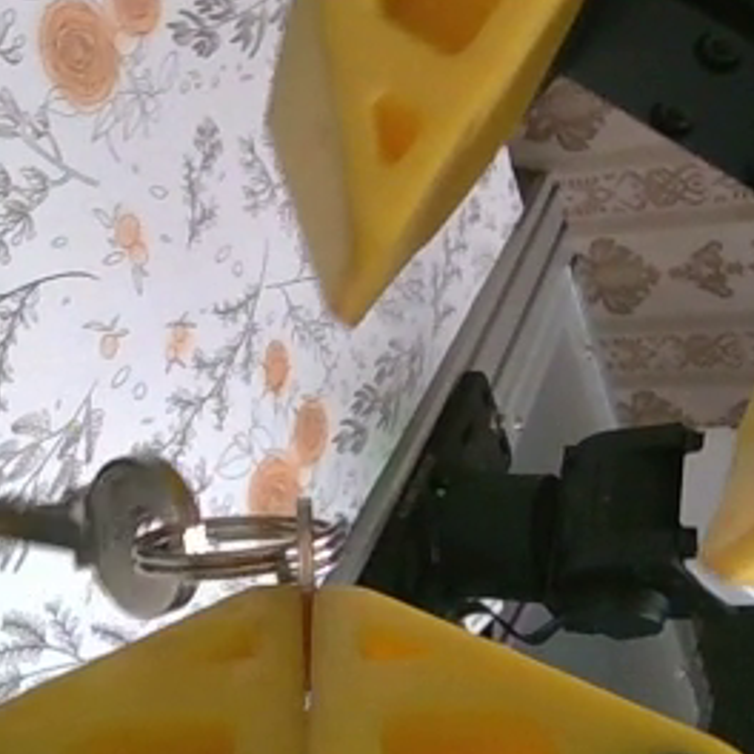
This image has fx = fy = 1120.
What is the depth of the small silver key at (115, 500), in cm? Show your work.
Real size ≈ 4.0 cm
Opposite edges: (80, 563), (141, 457)
Size in the image = √((141 - 80)² + (563 - 457)²) = 122 px
Depth = focal length × real size / size in the image = 1120 × 4.0 / 122 = 36.7 cm
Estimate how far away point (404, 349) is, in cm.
57.8
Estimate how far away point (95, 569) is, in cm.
36.6
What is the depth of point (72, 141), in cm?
38.2
